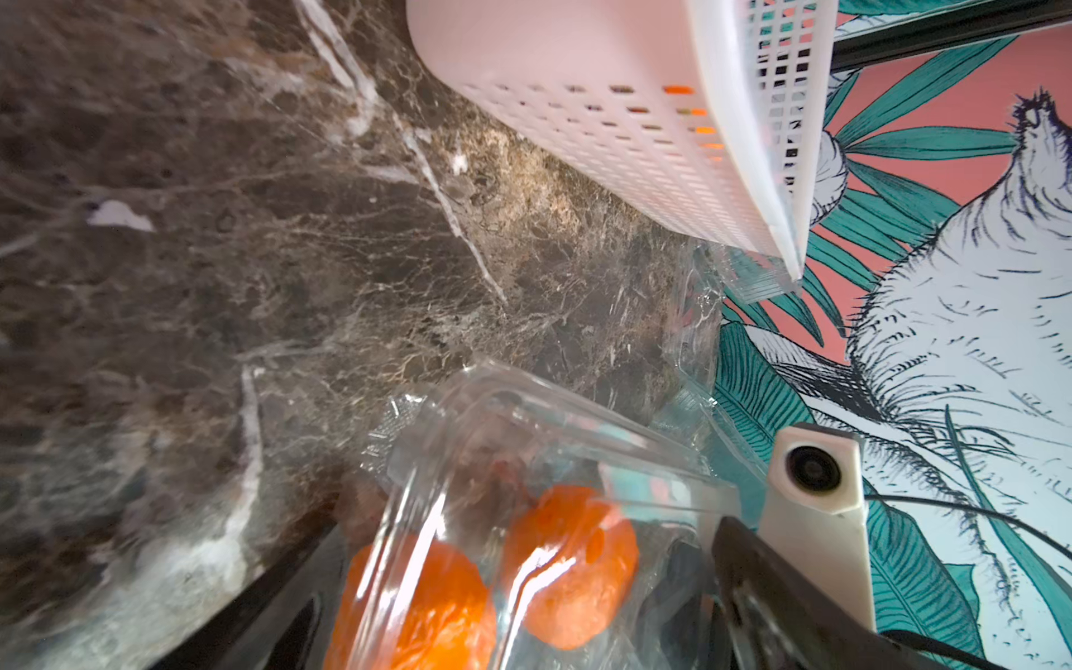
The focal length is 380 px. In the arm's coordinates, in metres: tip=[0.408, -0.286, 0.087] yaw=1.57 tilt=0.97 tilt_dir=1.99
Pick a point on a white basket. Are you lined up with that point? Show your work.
White basket: pixel (593, 75)
Where the gripper would land if it went straight down: (376, 460)
Error right in the image ≈ 0.016 m
Error up in the image ≈ 0.106 m
Image right, in the arm's axes = (cos(yaw), sin(yaw)) = (cos(1.57), sin(1.57)) = (0.001, 1.000)
Image up, in the arm's axes = (-sin(yaw), cos(yaw)) = (-1.000, 0.001)
Move = error right · image right + error up · image up = 0.016 · (0.001, 1.000) + 0.106 · (-1.000, 0.001) = (-0.106, 0.016) m
Target = tip + move = (0.408, -0.286) + (-0.106, 0.016) = (0.302, -0.270) m
Length of the move = √((-0.106)² + 0.016²) = 0.107 m
Lined up (within 0.02 m)? 0.107 ≥ 0.02, so no
